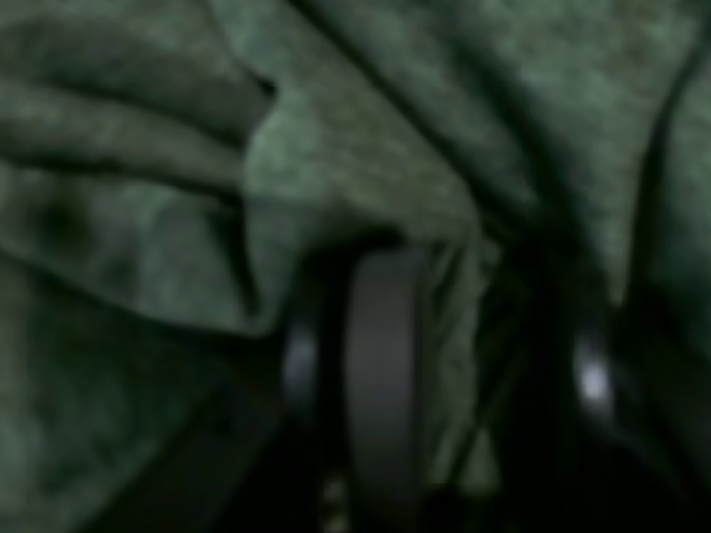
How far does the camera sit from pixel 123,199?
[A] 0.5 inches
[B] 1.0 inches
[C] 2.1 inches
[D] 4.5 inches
D
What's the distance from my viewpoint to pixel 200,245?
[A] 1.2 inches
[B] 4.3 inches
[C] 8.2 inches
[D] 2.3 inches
B
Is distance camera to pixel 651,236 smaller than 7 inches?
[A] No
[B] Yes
B
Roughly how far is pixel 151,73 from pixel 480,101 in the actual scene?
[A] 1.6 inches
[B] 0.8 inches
A
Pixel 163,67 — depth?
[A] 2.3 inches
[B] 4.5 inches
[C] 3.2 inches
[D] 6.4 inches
B
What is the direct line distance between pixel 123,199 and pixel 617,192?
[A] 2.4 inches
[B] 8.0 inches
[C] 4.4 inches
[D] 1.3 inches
A
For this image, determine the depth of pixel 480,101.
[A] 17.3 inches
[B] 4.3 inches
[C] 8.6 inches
B
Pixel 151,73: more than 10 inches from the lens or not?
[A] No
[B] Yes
A
